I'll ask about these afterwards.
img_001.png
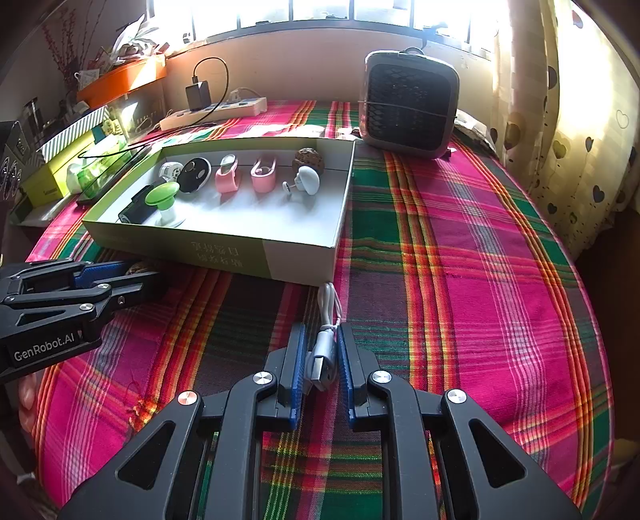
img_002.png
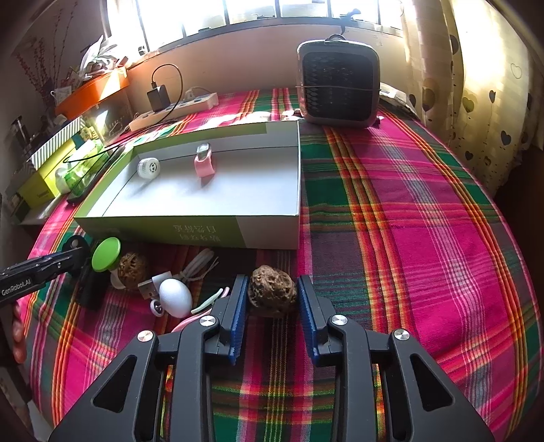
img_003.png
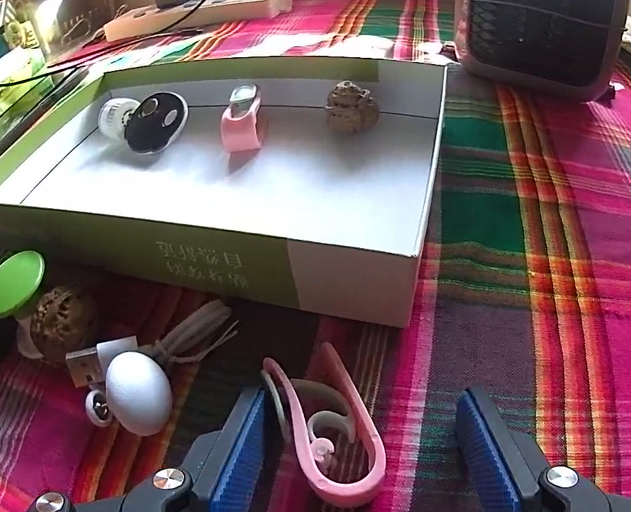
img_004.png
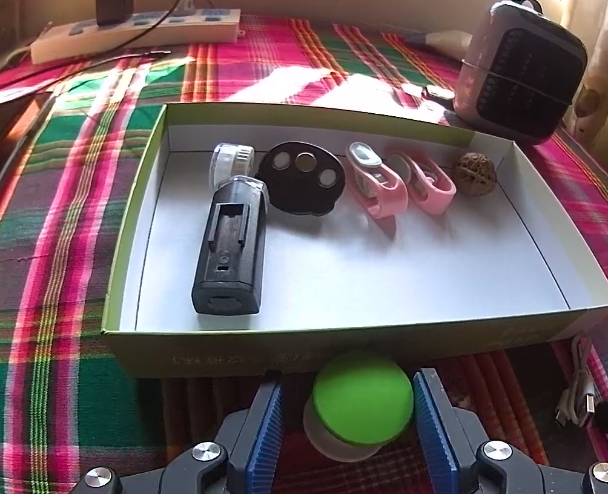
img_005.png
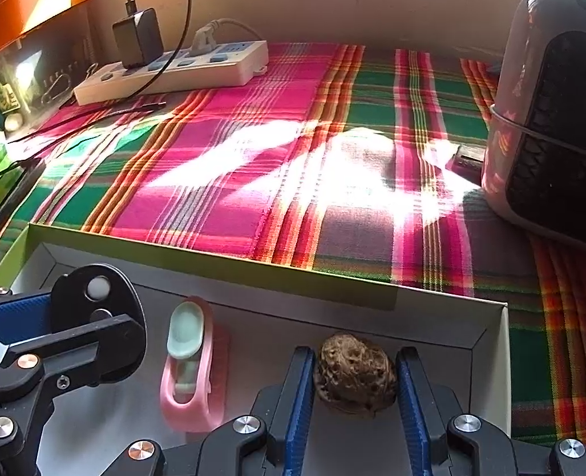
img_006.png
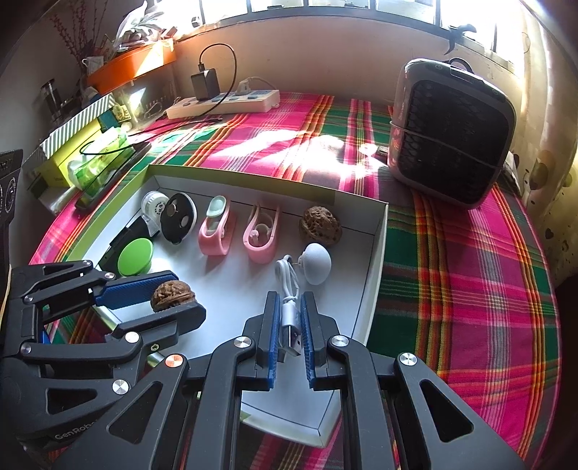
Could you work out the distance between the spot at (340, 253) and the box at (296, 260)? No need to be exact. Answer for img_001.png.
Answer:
0.05 meters.
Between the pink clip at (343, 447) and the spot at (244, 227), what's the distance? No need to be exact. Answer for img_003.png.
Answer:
0.10 meters.
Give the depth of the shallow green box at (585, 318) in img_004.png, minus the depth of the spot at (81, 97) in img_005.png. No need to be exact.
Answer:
-0.23 meters.
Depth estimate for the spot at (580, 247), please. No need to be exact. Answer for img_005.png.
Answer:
0.14 meters.
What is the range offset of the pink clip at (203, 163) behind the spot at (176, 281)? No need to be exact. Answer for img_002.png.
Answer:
0.09 meters.
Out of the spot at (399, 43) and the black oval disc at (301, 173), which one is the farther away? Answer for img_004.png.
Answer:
The spot at (399, 43).
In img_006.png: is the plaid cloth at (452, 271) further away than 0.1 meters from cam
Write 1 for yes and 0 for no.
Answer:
1
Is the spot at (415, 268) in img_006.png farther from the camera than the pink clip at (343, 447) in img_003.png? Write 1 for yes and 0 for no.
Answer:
1
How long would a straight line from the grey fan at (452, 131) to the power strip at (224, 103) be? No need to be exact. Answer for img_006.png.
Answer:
0.37 meters.
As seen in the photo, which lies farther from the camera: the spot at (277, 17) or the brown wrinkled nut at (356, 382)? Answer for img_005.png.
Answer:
The spot at (277, 17).
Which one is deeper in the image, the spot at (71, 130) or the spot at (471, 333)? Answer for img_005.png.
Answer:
The spot at (71, 130).
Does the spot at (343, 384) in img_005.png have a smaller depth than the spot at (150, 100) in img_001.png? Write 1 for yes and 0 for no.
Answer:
1
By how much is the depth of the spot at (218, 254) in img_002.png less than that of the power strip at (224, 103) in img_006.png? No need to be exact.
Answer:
0.19 meters.
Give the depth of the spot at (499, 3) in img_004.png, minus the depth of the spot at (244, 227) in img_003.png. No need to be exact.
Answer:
0.06 meters.
